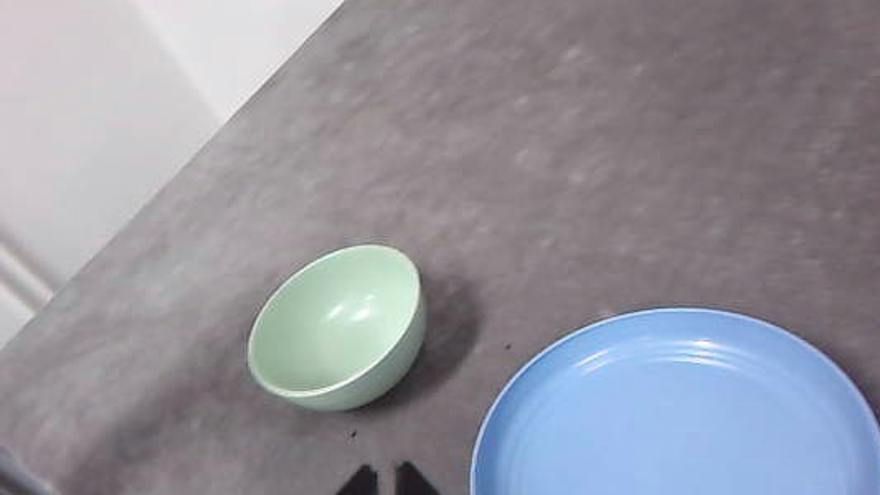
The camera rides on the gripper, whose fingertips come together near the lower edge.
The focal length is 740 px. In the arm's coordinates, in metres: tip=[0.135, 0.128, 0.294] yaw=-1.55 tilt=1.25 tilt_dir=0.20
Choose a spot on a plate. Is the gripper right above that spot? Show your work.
Plate: at (682, 484)
Going straight down, the gripper lands: below the image
Offset right in the image ≈ 0.038 m
Offset up in the image ≈ 0.157 m
Image right, in the arm's axes = (cos(yaw), sin(yaw)) = (cos(-1.55), sin(-1.55)) = (0.021, -1.000)
Image up, in the arm's axes = (-sin(yaw), cos(yaw)) = (1.000, 0.021)
Move = offset right × image right + offset up × image up = 0.038 × (0.021, -1.000) + 0.157 × (1.000, 0.021) = (0.158, -0.035) m
Target = tip + move = (0.135, 0.128) + (0.158, -0.035) = (0.293, 0.093) m
Length of the move = √(0.158² + (-0.035)²) = 0.162 m
Lined up (within 0.02 m)? 0.162 ≥ 0.02, so no
